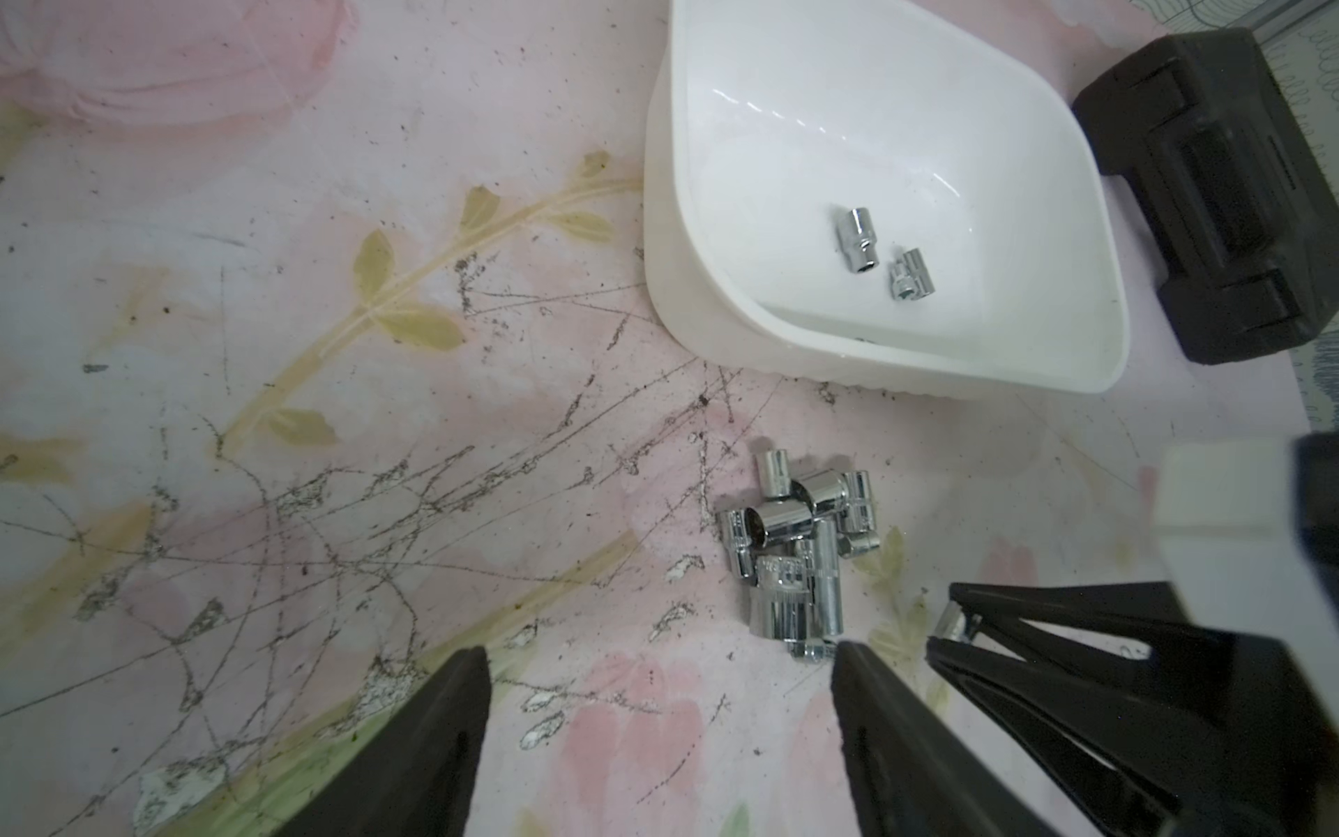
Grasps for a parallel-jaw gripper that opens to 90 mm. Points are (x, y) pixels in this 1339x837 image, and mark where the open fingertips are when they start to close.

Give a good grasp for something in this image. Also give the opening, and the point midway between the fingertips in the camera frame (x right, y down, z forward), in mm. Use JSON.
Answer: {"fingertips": [[826, 244], [882, 242]], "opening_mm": 41, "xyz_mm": [105, -84, 256]}

